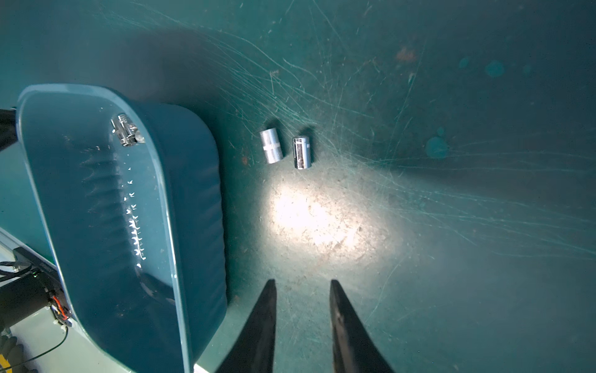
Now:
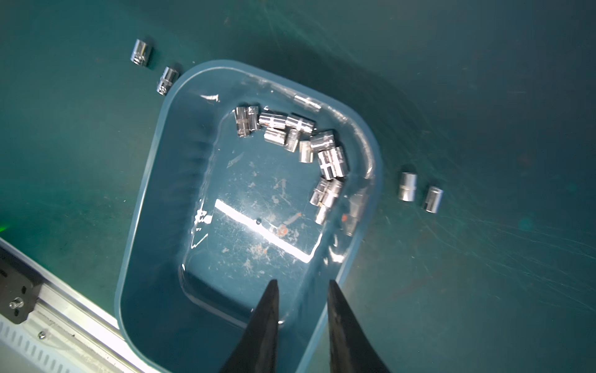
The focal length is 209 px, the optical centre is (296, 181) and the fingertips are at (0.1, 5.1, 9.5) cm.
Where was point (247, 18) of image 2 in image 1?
[97, 32]
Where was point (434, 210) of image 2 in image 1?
[305, 165]
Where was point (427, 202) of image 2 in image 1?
[296, 158]
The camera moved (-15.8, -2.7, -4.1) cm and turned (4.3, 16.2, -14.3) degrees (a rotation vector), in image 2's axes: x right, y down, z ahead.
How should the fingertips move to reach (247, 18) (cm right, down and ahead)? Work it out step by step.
Same point in image 1: (97, 32)
Lens distortion: small
Without the rotation = (97, 32) rotated by (-4.3, -16.2, 14.3) degrees = (27, -58)
Parallax in x = 27 - 247 = -220 px
Pixels from centre = 27 - 296 = -269 px
Depth = (focal length * move right - pixels from centre * move ahead) / parallax = (209 * (-15.8) - (-269) * (-4.1)) / (-220) = (-3302.2 - 1102.9) / (-220) = -4405.1 / (-220) = 20.0 cm
Right of the camera ≈ -4.7 cm
Down from the camera ≈ -14.5 cm
From the fingertips = (right, down, depth) - fingertips = (-4.7, -14.5, 20.0) - (0.1, 5.1, 9.5) = (-4.8, -19.6, 10.5) cm
Between the fingers? no
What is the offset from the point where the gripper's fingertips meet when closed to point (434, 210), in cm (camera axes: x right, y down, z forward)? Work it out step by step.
Same point in image 1: (305, 165)
Lens distortion: small
Without the rotation = (305, 165) rotated by (-4.3, -16.2, 14.3) degrees = (247, 176)
Parallax in x = 247 - 434 = -187 px
Pixels from centre = 247 - 296 = -49 px
Depth = (focal length * move right - pixels from centre * move ahead) / parallax = (209 * (-15.8) - (-49) * (-4.1)) / (-187) = (-3302.2 - 200.9) / (-187) = -3503.1 / (-187) = 18.7 cm
Right of the camera = (x - centre x) * depth / focal length = (434 - 296) * 18.7 / 209 = 12.3 cm
Down from the camera = (y - centre y) * depth / focal length = (210 - 181) * 18.7 / 209 = 2.6 cm
From the fingertips = (right, down, depth) - fingertips = (12.3, 2.6, 18.7) - (0.1, 5.1, 9.5) = (12.2, -2.5, 9.2) cm
Between the fingers? no
